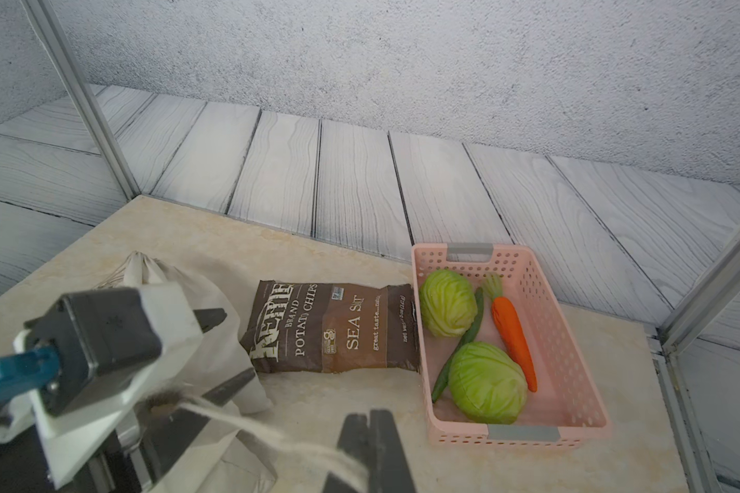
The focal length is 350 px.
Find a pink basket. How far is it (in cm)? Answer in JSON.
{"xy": [566, 396], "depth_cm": 45.9}
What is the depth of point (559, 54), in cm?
69.9
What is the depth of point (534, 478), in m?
0.420
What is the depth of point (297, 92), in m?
0.948
